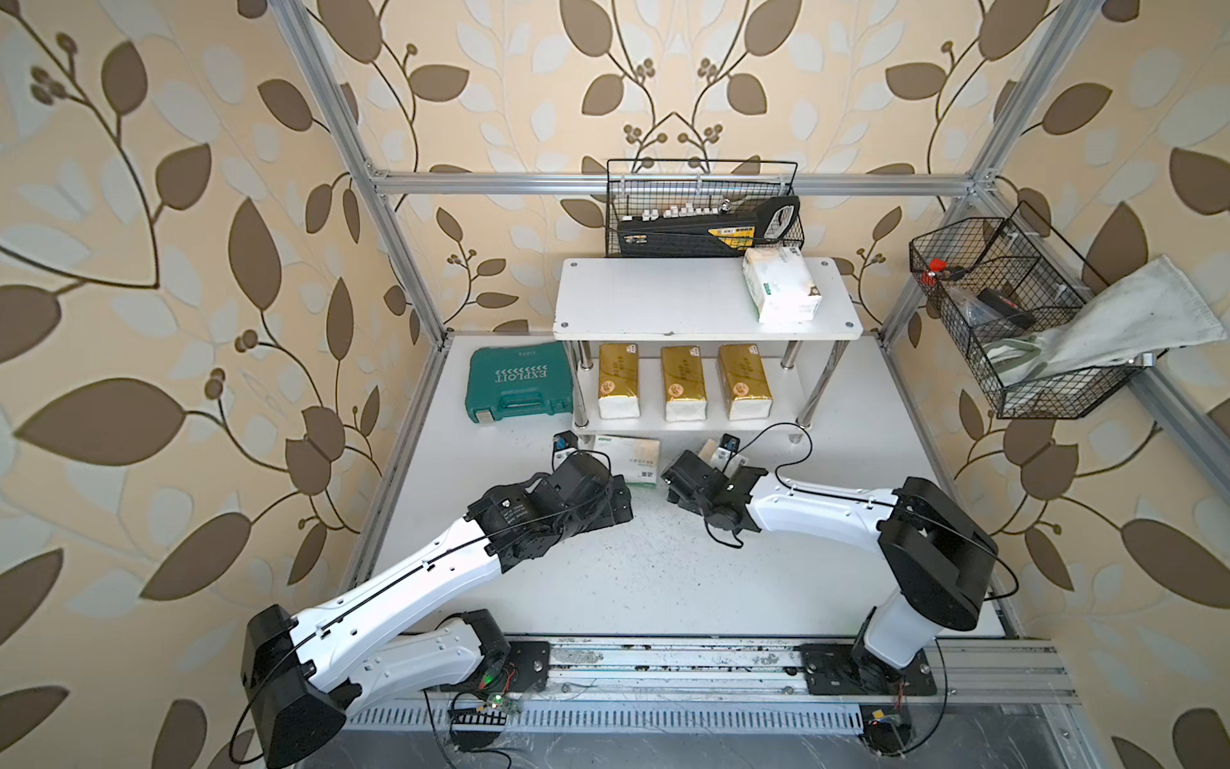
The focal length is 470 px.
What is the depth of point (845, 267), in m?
1.104
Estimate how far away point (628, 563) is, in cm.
86.7
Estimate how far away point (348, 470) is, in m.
0.906
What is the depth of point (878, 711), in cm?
72.5
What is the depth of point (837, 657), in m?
0.758
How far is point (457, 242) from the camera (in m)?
1.060
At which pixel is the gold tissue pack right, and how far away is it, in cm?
(747, 393), 93.5 cm
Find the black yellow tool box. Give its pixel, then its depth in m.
(722, 228), 0.819 m
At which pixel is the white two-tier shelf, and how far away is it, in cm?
(655, 304), 79.6 cm
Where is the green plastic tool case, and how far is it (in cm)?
(522, 379), 107.0 cm
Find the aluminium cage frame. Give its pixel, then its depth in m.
(392, 192), 0.966 m
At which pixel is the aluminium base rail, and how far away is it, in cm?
(592, 686), 74.0 cm
